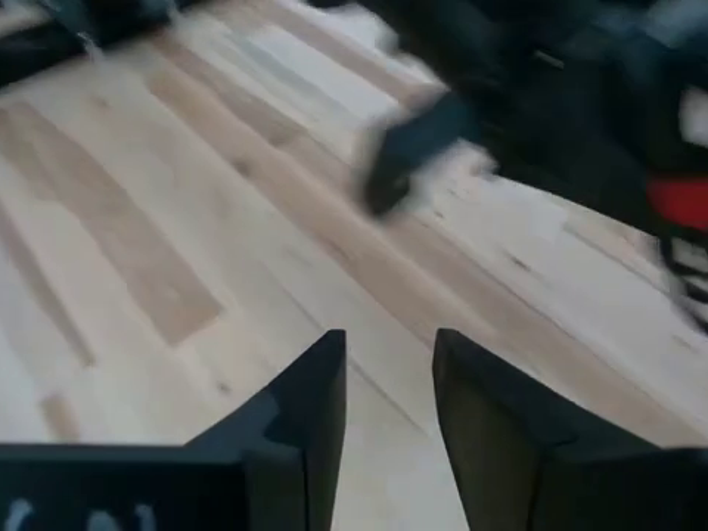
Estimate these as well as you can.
> From the camera's point of view, is the spot at pixel (44, 494) more than 50 millimetres away? Answer yes or no.
No
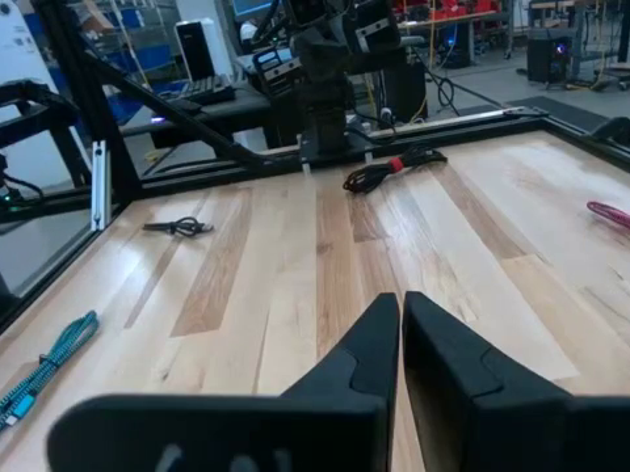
> From the camera's point of view, is the spot at pixel (172, 216) more than 500 millimetres away? Answer yes or no.
Yes
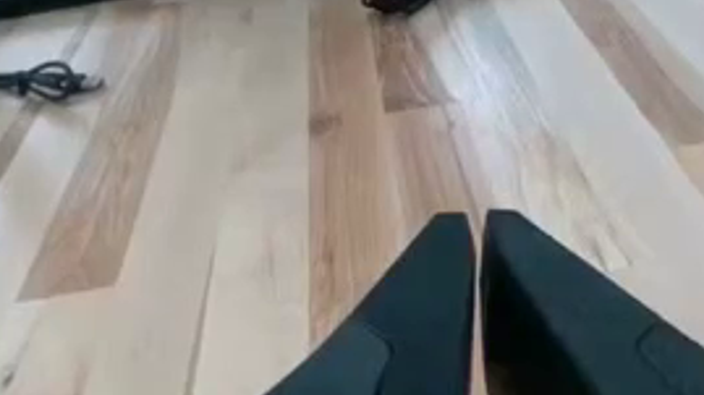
> From the camera's point of view, is the spot at pixel (35, 244) more than 200 millimetres away? Answer yes or no.
Yes
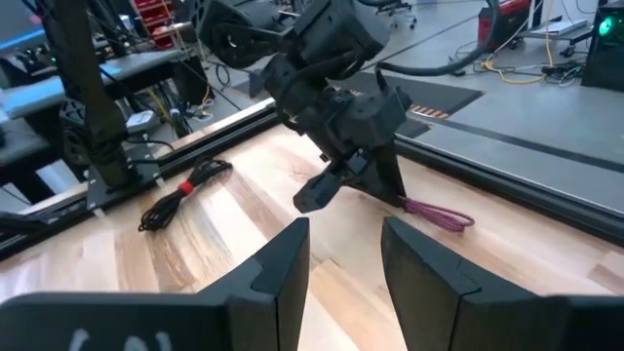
> From the camera's point of view, is the spot at pixel (191, 235) more than 1000 millimetres away? Answer yes or no.
No
